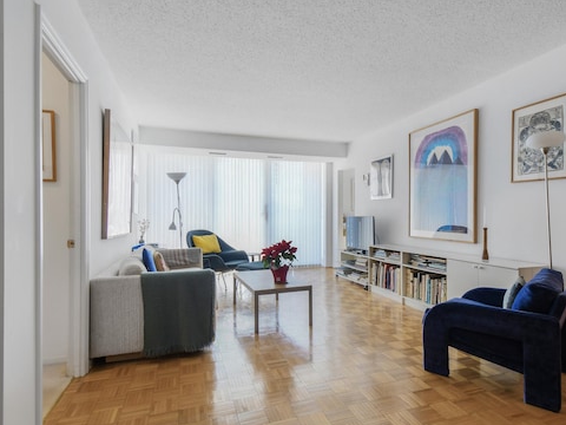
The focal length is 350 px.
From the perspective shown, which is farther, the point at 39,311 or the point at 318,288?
the point at 318,288

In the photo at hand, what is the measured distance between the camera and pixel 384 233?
5.55m

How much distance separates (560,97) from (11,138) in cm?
384

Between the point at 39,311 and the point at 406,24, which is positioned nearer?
the point at 39,311

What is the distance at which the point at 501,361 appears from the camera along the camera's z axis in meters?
2.14

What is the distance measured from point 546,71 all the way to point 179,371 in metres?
4.04

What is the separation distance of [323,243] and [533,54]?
5.35 m

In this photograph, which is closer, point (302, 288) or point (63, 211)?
point (63, 211)

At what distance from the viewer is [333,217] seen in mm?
7730

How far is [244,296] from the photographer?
16.8 ft

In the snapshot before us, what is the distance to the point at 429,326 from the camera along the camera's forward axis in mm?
2443

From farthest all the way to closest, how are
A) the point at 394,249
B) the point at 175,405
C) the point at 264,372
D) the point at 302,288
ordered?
1. the point at 394,249
2. the point at 302,288
3. the point at 264,372
4. the point at 175,405

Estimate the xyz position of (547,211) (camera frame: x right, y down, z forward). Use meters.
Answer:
(2.23, 0.00, 2.81)

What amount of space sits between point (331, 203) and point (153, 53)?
5.17m

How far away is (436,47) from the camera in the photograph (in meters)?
3.04

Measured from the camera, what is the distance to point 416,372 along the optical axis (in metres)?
2.47

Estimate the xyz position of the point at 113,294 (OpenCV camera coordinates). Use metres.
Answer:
(-1.30, 0.64, 2.78)

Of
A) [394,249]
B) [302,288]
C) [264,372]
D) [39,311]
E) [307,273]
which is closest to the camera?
[39,311]

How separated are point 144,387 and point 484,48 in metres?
3.82

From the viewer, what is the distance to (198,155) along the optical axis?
7.04 m

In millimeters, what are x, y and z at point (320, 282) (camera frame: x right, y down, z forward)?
(662, 1226, 6013)

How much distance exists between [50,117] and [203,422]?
8.15 ft

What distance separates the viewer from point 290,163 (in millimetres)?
7788
